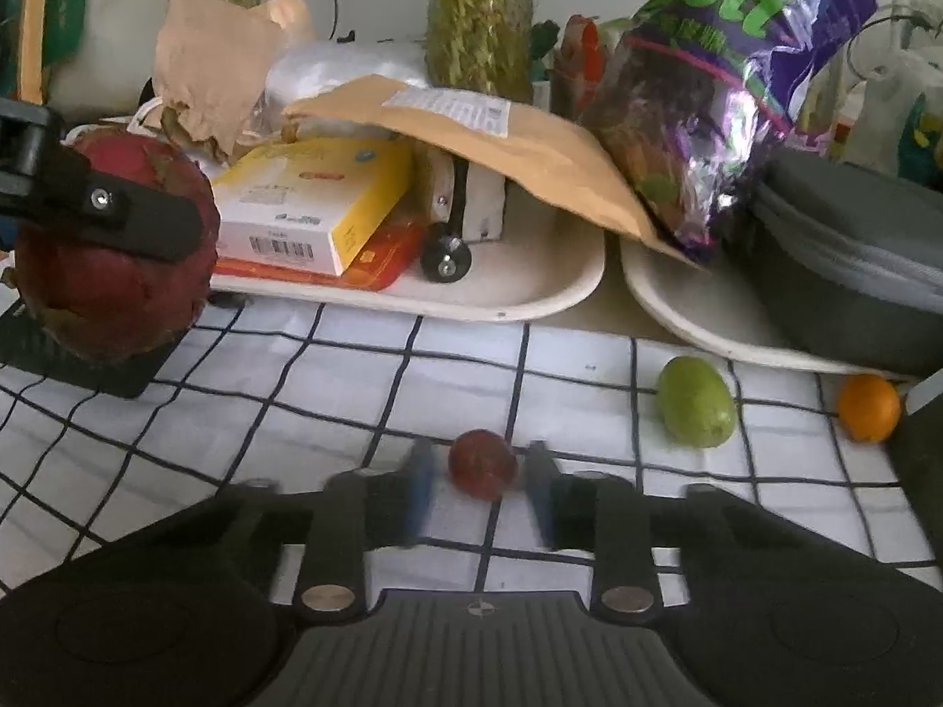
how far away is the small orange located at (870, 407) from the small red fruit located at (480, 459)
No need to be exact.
About 16 cm.
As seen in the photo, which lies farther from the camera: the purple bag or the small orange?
The purple bag is the farther one.
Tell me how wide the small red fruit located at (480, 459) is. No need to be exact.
2 cm wide.
